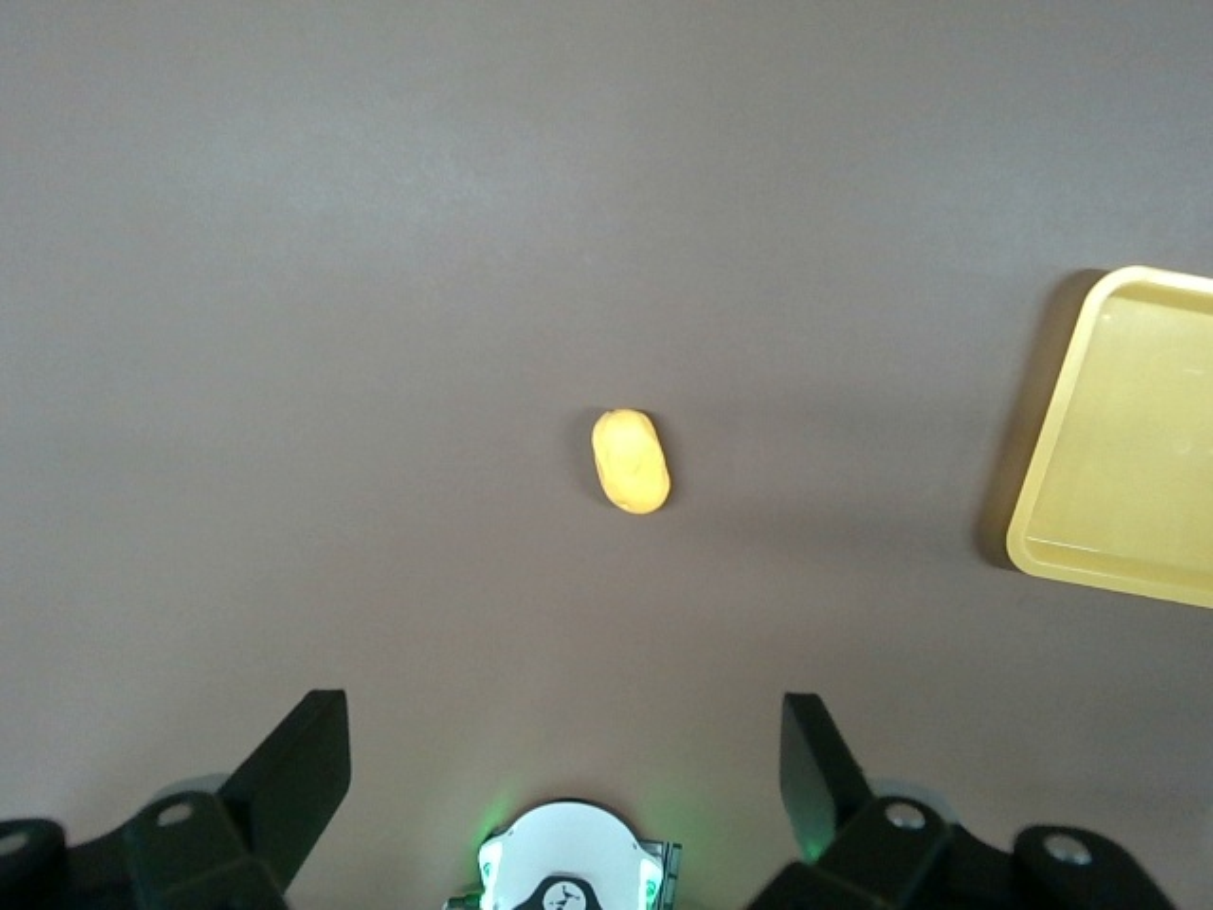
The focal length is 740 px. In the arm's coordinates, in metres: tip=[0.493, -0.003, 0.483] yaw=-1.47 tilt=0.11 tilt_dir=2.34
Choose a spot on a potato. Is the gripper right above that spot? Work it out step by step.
Potato: pixel (630, 461)
Going straight down, the gripper lands at: (644, 459)
Error right in the image ≈ -0.011 m
Error up in the image ≈ -0.001 m
Image right, in the arm's axes = (cos(yaw), sin(yaw)) = (cos(-1.47), sin(-1.47)) = (0.101, -0.995)
Image up, in the arm's axes = (-sin(yaw), cos(yaw)) = (0.995, 0.101)
Move = error right · image right + error up · image up = -0.011 · (0.101, -0.995) + (-0.001) · (0.995, 0.101) = (-0.002, 0.011) m
New position = tip + move = (0.493, -0.003) + (-0.002, 0.011) = (0.491, 0.008) m
Distance to move = √((-0.002)² + 0.011²) = 0.011 m
Lined up (within 0.02 m)? 0.011 < 0.02, so yes
